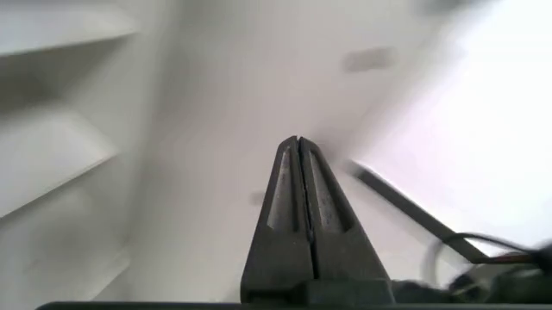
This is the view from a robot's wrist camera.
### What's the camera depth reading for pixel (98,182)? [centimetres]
34.3 cm or so.

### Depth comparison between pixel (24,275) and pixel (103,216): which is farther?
Pixel (103,216) is deeper.

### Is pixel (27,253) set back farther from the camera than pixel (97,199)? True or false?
False.

